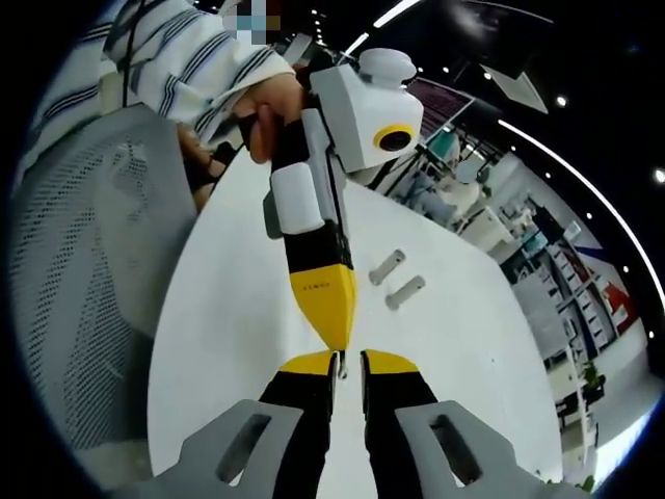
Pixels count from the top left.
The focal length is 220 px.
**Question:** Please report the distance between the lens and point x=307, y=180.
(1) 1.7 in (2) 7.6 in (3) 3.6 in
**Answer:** 3

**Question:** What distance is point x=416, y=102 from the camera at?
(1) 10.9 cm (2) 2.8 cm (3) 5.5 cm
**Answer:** 1

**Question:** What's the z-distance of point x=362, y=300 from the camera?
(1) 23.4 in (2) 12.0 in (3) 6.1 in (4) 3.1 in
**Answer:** 2

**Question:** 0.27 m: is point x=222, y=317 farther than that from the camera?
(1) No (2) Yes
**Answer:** 1

